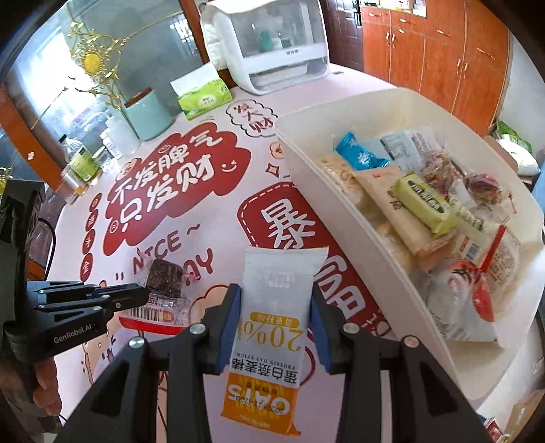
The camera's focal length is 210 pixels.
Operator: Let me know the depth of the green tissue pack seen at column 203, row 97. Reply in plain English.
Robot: Somewhere near 16.3 inches.
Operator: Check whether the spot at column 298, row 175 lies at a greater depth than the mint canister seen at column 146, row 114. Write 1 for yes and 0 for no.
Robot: 0
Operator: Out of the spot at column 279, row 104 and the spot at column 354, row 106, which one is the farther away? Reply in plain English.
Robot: The spot at column 279, row 104, I'd say.
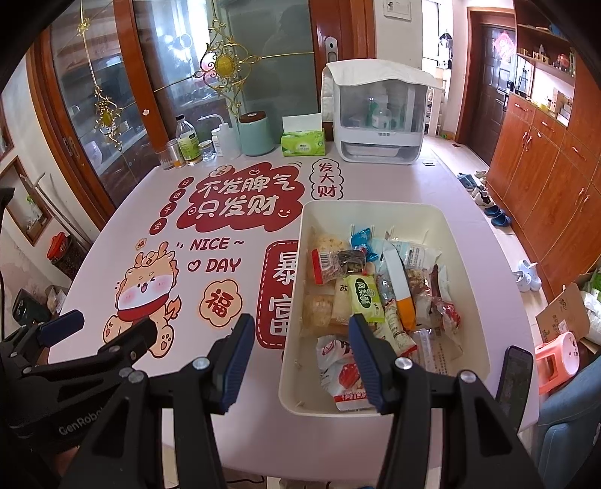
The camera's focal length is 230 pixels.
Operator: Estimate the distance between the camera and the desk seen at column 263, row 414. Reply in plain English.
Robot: Approximately 10.0 inches.
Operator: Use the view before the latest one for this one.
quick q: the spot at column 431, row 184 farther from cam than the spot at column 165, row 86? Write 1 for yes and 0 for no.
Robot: 0
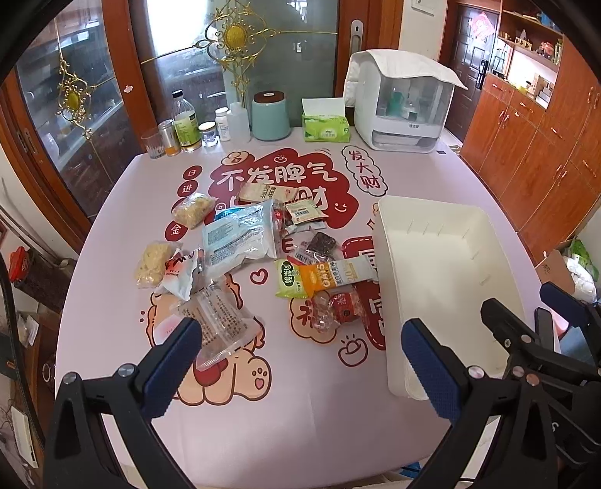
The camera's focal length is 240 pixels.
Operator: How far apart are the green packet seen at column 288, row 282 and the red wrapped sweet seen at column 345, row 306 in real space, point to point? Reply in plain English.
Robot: It's about 3.7 inches.
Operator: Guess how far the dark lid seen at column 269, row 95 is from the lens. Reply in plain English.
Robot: Maybe 22.2 inches.
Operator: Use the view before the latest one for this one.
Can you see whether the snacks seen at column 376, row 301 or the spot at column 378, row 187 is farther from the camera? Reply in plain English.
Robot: The spot at column 378, row 187 sits farther back.
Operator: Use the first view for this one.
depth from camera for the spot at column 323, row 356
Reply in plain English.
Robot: Close to 2.9 inches.
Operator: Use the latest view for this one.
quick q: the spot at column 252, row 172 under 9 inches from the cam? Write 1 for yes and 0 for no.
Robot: 0
